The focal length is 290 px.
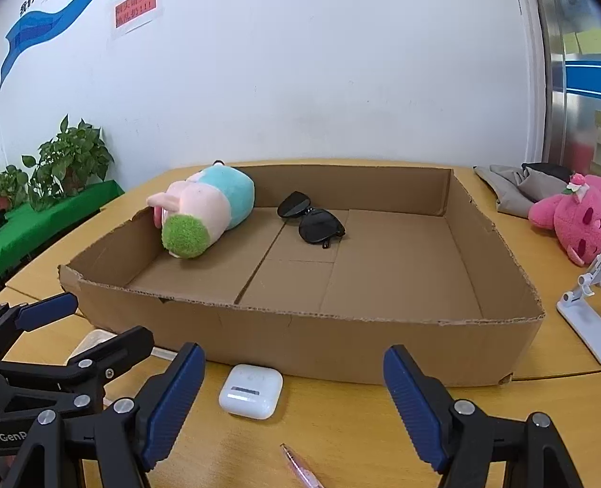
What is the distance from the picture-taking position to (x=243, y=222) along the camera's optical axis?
0.47 metres

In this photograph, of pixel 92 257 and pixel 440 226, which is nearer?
pixel 92 257

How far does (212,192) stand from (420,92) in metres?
0.72

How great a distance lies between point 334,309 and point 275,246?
0.503 feet

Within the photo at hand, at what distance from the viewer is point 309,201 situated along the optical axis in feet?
1.45

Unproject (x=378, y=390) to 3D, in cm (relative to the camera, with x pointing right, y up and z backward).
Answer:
(6.0, -11.1, -19.7)

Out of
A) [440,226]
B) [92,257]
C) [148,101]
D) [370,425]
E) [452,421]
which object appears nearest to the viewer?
[452,421]

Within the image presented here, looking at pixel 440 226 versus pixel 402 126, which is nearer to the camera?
pixel 440 226

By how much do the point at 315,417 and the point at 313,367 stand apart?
0.124 ft

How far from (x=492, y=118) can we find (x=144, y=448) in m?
1.03

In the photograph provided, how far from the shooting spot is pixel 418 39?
0.66 meters

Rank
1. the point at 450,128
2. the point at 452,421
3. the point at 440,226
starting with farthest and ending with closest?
the point at 450,128
the point at 440,226
the point at 452,421

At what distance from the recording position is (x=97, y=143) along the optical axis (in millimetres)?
994

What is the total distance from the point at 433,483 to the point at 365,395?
0.09m

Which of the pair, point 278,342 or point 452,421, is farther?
point 278,342

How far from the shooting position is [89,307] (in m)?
0.23

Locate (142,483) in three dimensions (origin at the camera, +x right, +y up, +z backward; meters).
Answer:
(-0.035, -0.052, -0.040)

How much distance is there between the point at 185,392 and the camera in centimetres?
8.6

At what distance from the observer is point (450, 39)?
0.63 m

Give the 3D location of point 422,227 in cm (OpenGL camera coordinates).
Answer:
(18.7, 2.8, -42.1)

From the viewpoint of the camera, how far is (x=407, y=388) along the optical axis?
0.09 metres

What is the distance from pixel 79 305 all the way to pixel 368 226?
0.40 metres

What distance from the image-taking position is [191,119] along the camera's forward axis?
37.10 inches
